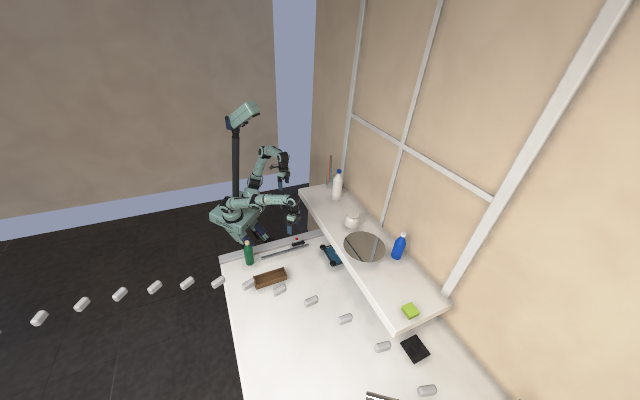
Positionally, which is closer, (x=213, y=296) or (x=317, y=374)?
(x=317, y=374)

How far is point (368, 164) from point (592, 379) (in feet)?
4.217

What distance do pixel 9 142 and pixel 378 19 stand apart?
3.804 meters

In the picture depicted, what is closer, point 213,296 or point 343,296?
point 343,296

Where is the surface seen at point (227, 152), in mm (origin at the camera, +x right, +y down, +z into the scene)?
(-1348, -692, 3650)

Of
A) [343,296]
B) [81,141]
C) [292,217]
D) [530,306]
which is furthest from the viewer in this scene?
[81,141]

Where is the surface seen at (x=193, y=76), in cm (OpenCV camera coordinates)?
(-150.0, -146.4, 297.1)

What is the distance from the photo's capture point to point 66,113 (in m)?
2.681

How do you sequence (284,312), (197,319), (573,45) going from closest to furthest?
1. (573,45)
2. (284,312)
3. (197,319)

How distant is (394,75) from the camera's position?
1.275 metres

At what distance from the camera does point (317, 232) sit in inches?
69.48

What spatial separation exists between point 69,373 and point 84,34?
115.88 inches

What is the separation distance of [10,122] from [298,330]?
11.817 feet

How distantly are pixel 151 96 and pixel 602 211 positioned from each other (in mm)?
3729

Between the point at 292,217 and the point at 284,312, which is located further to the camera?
the point at 292,217

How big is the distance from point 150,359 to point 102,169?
2.457m

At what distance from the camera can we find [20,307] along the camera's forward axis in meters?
2.132

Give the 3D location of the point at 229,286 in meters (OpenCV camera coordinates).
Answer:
(-0.505, 0.483, 1.398)

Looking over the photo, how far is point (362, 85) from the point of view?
1532mm

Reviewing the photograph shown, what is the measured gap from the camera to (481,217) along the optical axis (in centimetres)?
100.3

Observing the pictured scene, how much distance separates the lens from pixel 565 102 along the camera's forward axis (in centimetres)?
69.1

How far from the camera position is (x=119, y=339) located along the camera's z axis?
1975 mm

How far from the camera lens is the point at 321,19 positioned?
5.948 feet
